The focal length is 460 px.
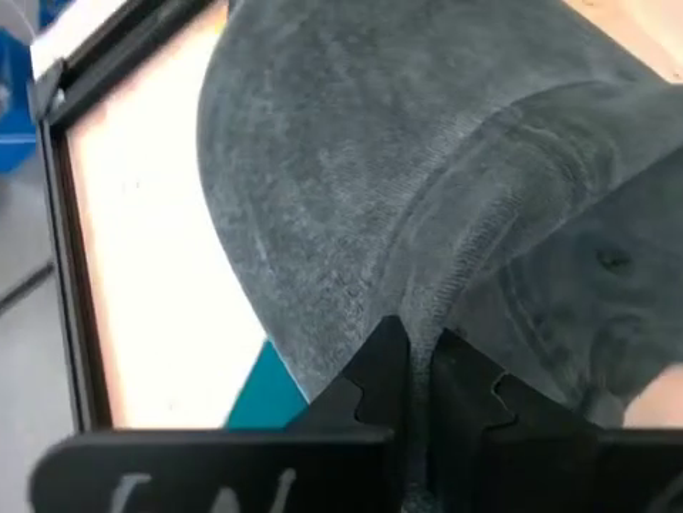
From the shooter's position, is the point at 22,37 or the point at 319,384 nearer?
the point at 319,384

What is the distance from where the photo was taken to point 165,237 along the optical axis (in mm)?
418

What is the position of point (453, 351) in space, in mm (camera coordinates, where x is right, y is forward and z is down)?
(21, 83, 17)

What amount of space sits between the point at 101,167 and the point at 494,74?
468 mm

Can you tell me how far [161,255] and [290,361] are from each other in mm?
309

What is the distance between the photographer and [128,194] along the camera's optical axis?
0.460 meters

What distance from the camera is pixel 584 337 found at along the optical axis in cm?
20.3

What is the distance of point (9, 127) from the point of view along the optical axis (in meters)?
2.457

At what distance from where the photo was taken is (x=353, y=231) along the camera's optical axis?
0.432 ft

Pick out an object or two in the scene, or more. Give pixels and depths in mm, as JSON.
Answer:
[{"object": "crown", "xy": [400, 308], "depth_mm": 107}]

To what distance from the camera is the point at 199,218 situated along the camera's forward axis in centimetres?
40.4

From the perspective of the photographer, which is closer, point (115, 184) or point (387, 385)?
point (387, 385)

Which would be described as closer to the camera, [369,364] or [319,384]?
[369,364]

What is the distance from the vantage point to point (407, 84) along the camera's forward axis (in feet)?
0.453

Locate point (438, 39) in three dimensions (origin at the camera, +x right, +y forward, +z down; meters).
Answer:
(0.030, 0.140, -0.067)

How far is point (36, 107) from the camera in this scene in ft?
1.824

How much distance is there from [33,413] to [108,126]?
194.6 centimetres

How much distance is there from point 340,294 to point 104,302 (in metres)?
0.375
